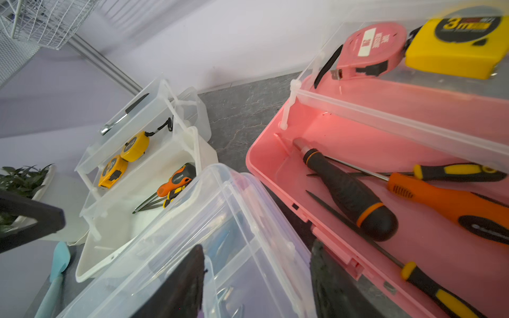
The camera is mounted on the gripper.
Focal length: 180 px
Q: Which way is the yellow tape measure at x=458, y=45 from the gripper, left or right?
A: right
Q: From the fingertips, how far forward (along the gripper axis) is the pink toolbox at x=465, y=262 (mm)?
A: 35 millimetres
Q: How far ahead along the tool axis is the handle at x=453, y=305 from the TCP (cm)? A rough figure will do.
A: 1 centimetre
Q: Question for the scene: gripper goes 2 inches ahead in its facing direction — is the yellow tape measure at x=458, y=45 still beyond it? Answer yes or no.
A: yes
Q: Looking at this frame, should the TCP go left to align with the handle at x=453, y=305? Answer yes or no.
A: no
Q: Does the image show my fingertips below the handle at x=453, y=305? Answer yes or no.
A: no
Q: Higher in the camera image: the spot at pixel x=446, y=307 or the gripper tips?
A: the gripper tips
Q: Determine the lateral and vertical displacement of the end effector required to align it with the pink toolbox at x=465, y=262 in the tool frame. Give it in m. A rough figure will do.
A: 0.18 metres to the right; 0.05 metres down
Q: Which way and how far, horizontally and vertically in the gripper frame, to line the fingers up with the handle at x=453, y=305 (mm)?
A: 145 millimetres to the right; 63 millimetres down
